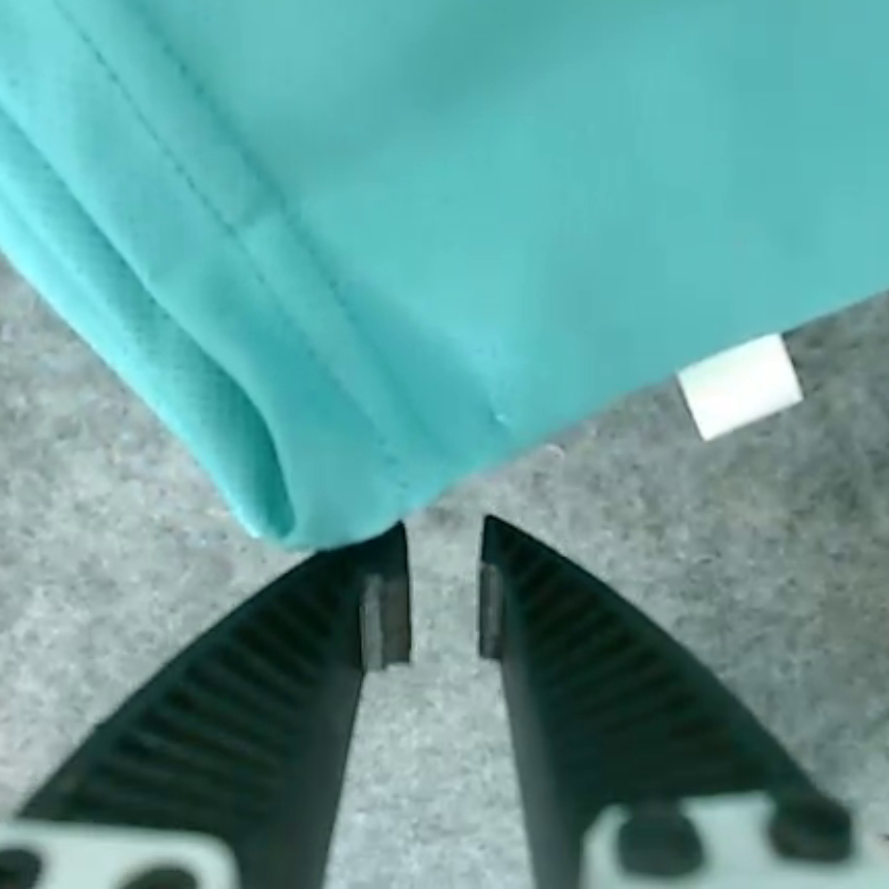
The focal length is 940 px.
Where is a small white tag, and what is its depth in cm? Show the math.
Pixel: (740, 389)
Edge pixels: (688, 408), (795, 363)
Span in the image = √((795 - 688)² + (408 - 363)²) = 116 px
True span ≈ 1.5 cm
Depth = focal length · true span / span in the image = 940 · 1.5 / 116 = 12.2 cm
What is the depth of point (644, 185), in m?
0.108
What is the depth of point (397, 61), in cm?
9.8
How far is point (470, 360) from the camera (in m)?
0.112
